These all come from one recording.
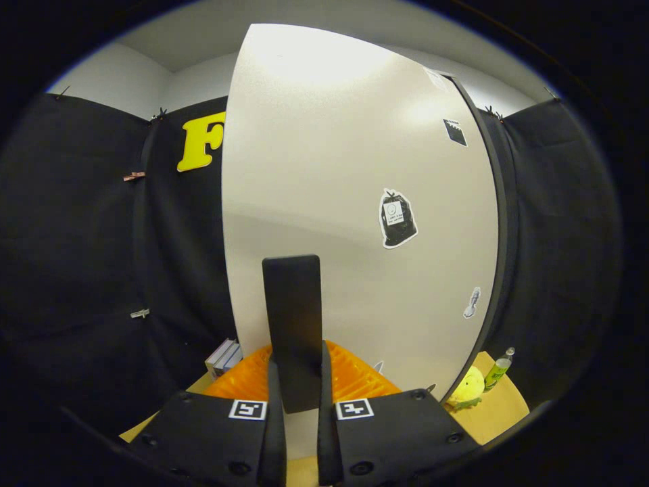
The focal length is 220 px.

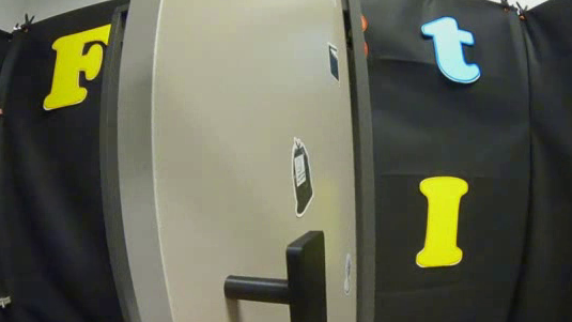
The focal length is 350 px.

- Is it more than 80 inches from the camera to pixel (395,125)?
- no
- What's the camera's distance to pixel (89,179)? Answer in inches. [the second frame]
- 33.4 inches
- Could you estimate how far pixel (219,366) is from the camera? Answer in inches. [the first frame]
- 15.1 inches
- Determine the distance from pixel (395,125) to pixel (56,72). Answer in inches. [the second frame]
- 39.5 inches
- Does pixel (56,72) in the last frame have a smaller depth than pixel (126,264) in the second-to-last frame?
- no
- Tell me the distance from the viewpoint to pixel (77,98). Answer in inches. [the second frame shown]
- 34.1 inches
